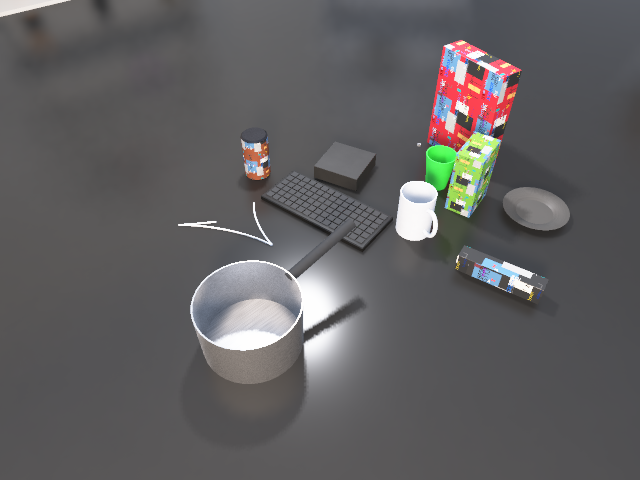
Let me know the depth of the pot at (255, 315). Tell me briefly. -> 105 centimeters from the camera.
the can at (256, 153) vs point (226, 310), which is further away
Tell me briefly. -> The can at (256, 153) is more distant.
camera to the cup at (439, 170) distance pls
Tell me briefly. -> Approximately 127 centimeters.
Could you estimate how far the box at (471, 96) is from the camera? Tell me briefly. -> The depth is 127 centimeters.
what is distance of point (560, 218) to the camera
Tell me briefly. -> The depth is 124 centimeters.
Given point (507, 133) and point (369, 217), return the one closer to the camera. Tell me briefly. -> Closer: point (369, 217)
Between point (233, 100) and point (365, 376), which is nearer the lens? Tell me briefly. -> Point (365, 376).
How far off is the cup at (439, 170) from the can at (256, 153)? Tell me briefly. -> Somewhere around 45 centimeters.
